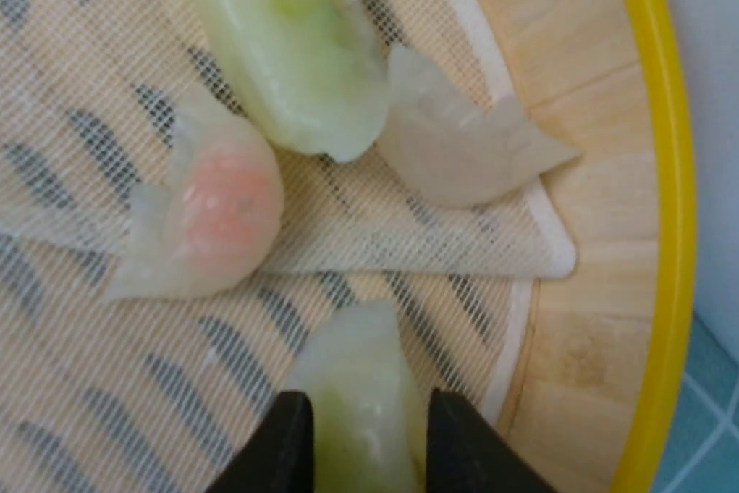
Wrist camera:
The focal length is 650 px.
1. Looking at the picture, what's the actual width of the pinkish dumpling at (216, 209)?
3.0 cm
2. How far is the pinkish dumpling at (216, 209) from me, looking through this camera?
13.2 cm
